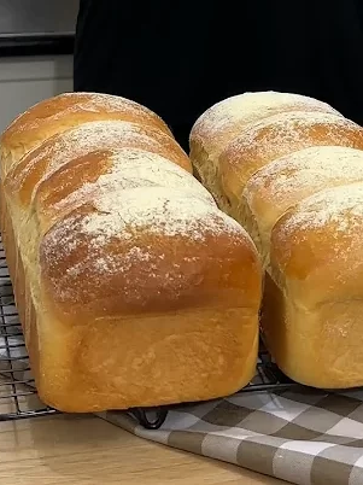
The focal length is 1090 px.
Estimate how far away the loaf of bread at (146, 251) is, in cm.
75.9
